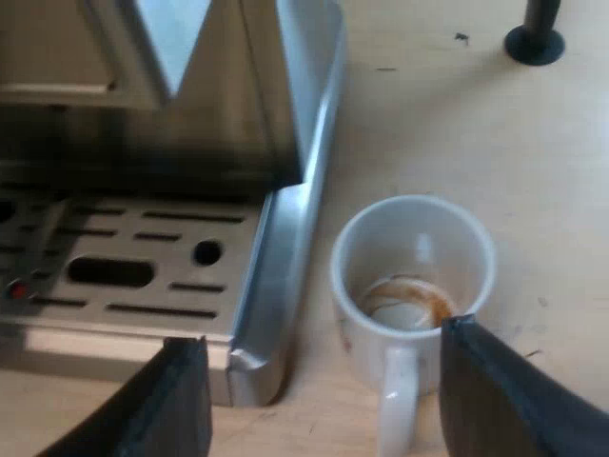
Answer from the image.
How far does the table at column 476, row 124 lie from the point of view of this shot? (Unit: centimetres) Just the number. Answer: 46.4
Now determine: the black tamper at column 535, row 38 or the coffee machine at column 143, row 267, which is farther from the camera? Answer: black tamper
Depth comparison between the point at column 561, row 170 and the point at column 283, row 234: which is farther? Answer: point at column 561, row 170
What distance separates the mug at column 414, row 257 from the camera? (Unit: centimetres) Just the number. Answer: 35.5
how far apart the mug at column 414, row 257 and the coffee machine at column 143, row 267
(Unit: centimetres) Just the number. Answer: 16.7
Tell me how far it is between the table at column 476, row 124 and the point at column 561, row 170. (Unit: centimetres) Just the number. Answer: 7.5
